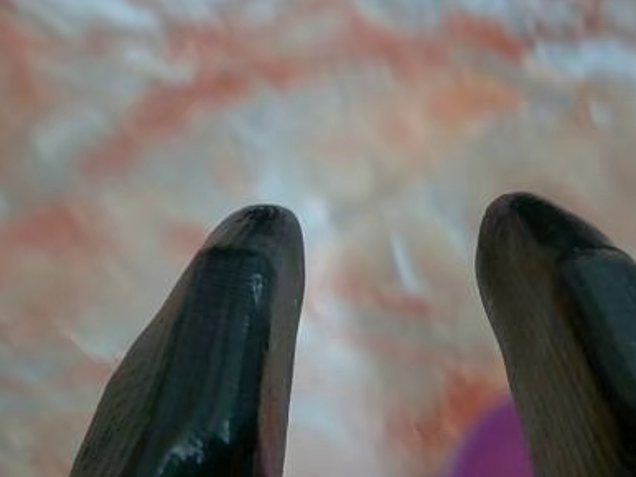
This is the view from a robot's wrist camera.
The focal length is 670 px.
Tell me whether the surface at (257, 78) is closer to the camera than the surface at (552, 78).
yes
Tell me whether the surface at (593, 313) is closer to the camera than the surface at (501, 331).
yes
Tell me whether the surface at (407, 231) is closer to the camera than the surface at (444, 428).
no
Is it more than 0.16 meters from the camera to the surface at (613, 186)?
yes
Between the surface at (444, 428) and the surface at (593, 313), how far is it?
0.193 meters
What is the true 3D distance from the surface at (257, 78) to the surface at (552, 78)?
0.203 meters
